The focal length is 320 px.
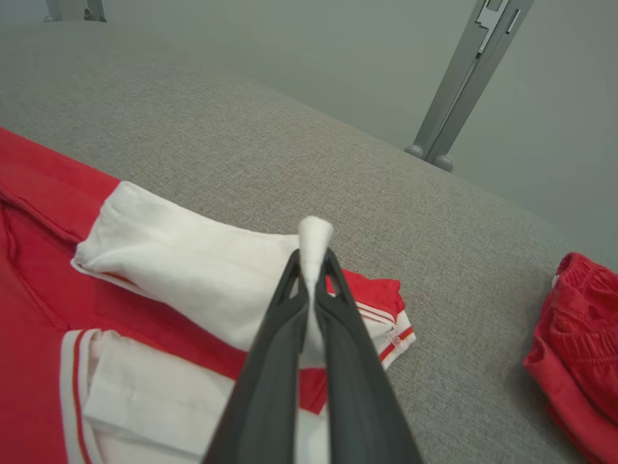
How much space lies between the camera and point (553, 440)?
16.0cm

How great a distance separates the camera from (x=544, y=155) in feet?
1.638

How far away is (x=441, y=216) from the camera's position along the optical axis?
0.268 m

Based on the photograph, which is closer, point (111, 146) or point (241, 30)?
point (111, 146)

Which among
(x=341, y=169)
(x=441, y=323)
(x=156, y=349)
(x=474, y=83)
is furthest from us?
(x=474, y=83)

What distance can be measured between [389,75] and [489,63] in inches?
5.87

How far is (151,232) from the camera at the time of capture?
0.149 m

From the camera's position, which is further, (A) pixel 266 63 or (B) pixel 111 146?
(A) pixel 266 63

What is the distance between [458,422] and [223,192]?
7.75 inches

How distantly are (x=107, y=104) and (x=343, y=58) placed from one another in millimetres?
415

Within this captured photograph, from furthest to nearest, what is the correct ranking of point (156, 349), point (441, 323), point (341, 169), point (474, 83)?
point (474, 83), point (341, 169), point (441, 323), point (156, 349)

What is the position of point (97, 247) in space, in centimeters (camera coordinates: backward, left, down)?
(-14.6, 10.0, 0.8)

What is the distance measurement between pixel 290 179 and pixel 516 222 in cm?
21.5

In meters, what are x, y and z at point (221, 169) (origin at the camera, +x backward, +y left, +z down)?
(-0.244, 0.067, -0.048)

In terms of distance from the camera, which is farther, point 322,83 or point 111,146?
point 322,83

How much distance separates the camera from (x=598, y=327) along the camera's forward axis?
17.0cm

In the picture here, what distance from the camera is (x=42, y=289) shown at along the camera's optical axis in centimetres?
15.6

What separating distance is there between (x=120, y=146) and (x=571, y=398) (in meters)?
0.327

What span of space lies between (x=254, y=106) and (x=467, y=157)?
1.330 ft

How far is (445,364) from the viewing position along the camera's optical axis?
17.6 centimetres

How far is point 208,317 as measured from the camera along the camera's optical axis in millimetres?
131

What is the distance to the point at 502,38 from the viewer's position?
443mm

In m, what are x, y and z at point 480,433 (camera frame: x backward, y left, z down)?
(-0.156, -0.085, 0.100)
